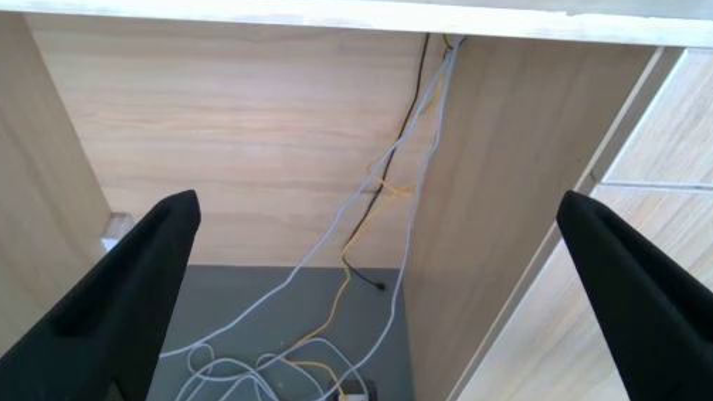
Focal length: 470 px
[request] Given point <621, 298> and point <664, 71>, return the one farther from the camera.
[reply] point <664, 71>
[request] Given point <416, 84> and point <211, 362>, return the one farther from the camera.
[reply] point <211, 362>
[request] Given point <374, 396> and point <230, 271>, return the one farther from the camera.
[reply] point <230, 271>
